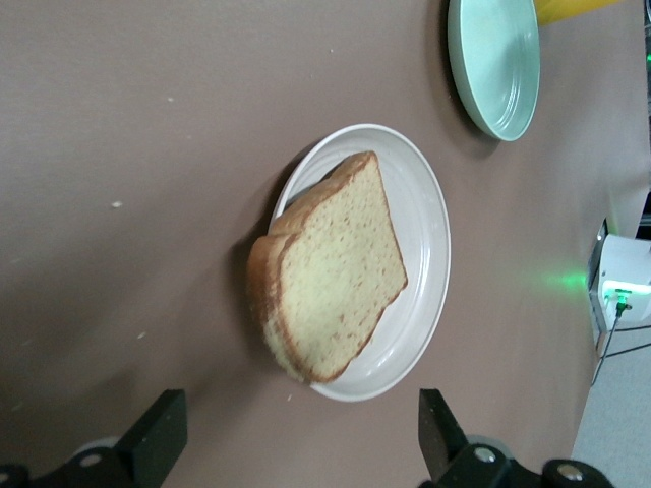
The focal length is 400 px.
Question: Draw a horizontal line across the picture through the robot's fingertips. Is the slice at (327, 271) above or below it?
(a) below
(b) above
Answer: b

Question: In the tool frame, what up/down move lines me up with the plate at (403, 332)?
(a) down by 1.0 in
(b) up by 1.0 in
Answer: a

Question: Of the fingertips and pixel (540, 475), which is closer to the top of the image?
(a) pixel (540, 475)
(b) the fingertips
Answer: b

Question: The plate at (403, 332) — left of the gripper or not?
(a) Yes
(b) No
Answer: b

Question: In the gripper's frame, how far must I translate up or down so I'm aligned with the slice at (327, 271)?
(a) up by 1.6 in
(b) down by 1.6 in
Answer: a

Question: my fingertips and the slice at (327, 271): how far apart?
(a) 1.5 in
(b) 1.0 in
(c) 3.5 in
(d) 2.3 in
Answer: c

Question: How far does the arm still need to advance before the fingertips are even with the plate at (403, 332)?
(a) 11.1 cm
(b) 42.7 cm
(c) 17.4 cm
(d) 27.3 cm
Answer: c

